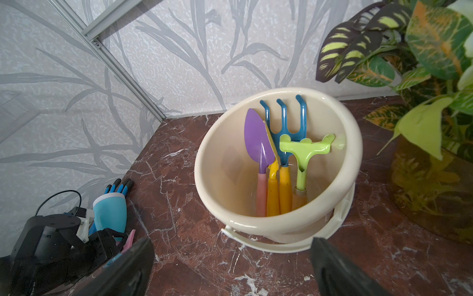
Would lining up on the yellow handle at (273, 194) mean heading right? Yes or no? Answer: yes
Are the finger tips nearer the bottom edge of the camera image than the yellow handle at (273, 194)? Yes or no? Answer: yes
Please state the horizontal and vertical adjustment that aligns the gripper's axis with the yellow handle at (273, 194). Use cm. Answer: 7.5 cm right / 11.5 cm down
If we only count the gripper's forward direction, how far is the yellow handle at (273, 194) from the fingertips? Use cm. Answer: 17.3 cm
